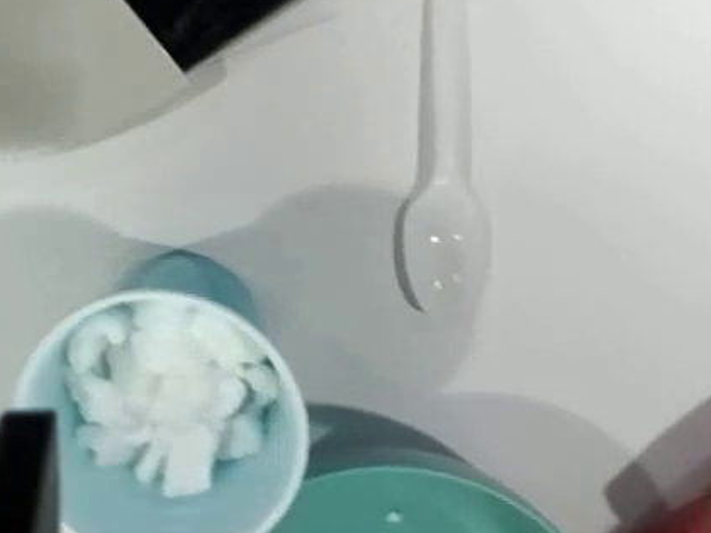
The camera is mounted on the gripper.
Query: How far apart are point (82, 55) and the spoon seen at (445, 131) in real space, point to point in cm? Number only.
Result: 14.4
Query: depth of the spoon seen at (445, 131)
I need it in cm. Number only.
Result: 49.9
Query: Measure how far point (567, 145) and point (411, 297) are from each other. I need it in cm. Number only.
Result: 8.4
